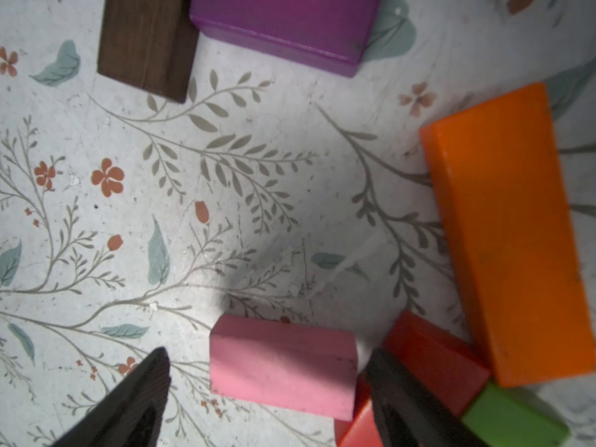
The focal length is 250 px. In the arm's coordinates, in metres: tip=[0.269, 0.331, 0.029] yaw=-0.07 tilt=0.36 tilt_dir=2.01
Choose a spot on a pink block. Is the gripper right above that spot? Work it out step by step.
Pink block: pixel (282, 365)
Going straight down, the gripper lands at: (276, 352)
Error right in the picture ≈ 0.002 m
Error up in the picture ≈ -0.005 m
Picture right, in the arm's axes = (cos(yaw), sin(yaw)) = (cos(-0.07), sin(-0.07)) = (0.998, -0.070)
Picture up, in the arm's axes = (-sin(yaw), cos(yaw)) = (0.070, 0.998)
Move = error right × picture right + error up × picture up = 0.002 × (0.998, -0.070) + (-0.005) × (0.070, 0.998) = (0.002, -0.005) m
New position = tip + move = (0.269, 0.331) + (0.002, -0.005) = (0.271, 0.326) m
Length of the move = √(0.002² + (-0.005)²) = 0.005 m
Lined up (within 0.02 m)? 0.005 < 0.02, so yes
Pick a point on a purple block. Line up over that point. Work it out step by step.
Purple block: pixel (317, 33)
Going straight down, the gripper lands at: (276, 352)
Error right in the picture ≈ 0.014 m
Error up in the picture ≈ 0.106 m
Picture right, in the arm's axes = (cos(yaw), sin(yaw)) = (cos(-0.07), sin(-0.07)) = (0.998, -0.070)
Picture up, in the arm's axes = (-sin(yaw), cos(yaw)) = (0.070, 0.998)
Move = error right × picture right + error up × picture up = 0.014 × (0.998, -0.070) + 0.106 × (0.070, 0.998) = (0.021, 0.105) m
New position = tip + move = (0.269, 0.331) + (0.021, 0.105) = (0.290, 0.436) m
Length of the move = √(0.021² + 0.105²) = 0.107 m
Lined up already (within 0.02 m)? 0.107 ≥ 0.02, so no
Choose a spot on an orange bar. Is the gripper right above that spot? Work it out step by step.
Orange bar: pixel (490, 148)
Going straight down, the gripper lands at: (276, 352)
Error right in the picture ≈ 0.066 m
Error up in the picture ≈ 0.073 m
Picture right, in the arm's axes = (cos(yaw), sin(yaw)) = (cos(-0.07), sin(-0.07)) = (0.998, -0.070)
Picture up, in the arm's axes = (-sin(yaw), cos(yaw)) = (0.070, 0.998)
Move = error right × picture right + error up × picture up = 0.066 × (0.998, -0.070) + 0.073 × (0.070, 0.998) = (0.071, 0.068) m
New position = tip + move = (0.269, 0.331) + (0.071, 0.068) = (0.340, 0.399) m
Length of the move = √(0.071² + 0.068²) = 0.098 m
Lined up (within 0.02 m)? 0.098 ≥ 0.02, so no
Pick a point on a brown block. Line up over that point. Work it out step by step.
Brown block: pixel (148, 39)
Going straight down, the gripper lands at: (276, 352)
Error right in the picture ≈ -0.046 m
Error up in the picture ≈ 0.109 m
Picture right, in the arm's axes = (cos(yaw), sin(yaw)) = (cos(-0.07), sin(-0.07)) = (0.998, -0.070)
Picture up, in the arm's axes = (-sin(yaw), cos(yaw)) = (0.070, 0.998)
Move = error right × picture right + error up × picture up = -0.046 × (0.998, -0.070) + 0.109 × (0.070, 0.998) = (-0.038, 0.112) m
New position = tip + move = (0.269, 0.331) + (-0.038, 0.112) = (0.231, 0.443) m
Length of the move = √((-0.038)² + 0.112²) = 0.118 m
Lined up already (within 0.02 m)? 0.118 ≥ 0.02, so no
